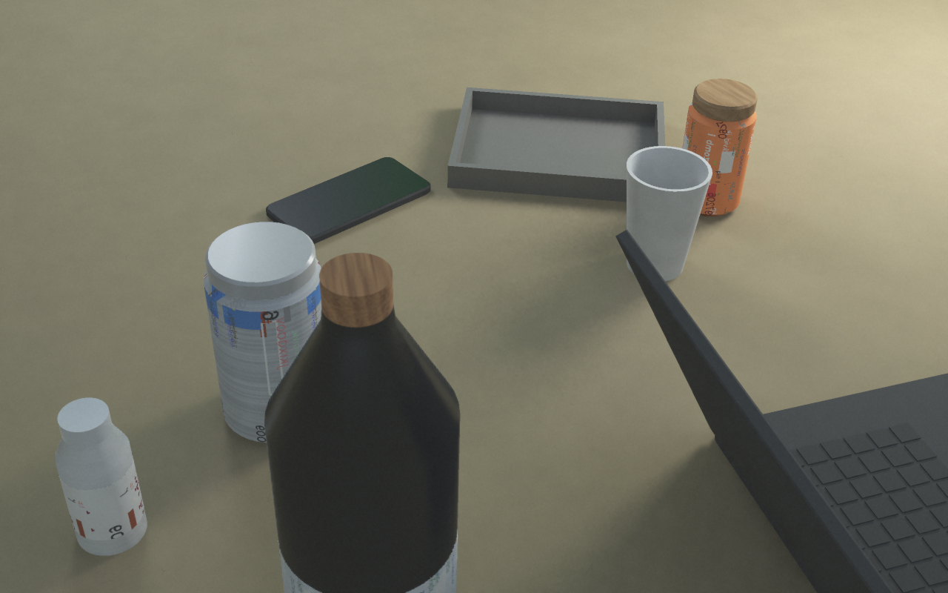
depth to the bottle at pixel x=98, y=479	70.6 cm.
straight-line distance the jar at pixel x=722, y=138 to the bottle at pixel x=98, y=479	59.7 cm.
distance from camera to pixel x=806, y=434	83.3 cm.
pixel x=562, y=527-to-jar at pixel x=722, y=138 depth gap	24.0 cm.
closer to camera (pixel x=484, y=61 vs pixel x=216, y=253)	Pixel x=216, y=253.
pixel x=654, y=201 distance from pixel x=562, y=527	29.3 cm.
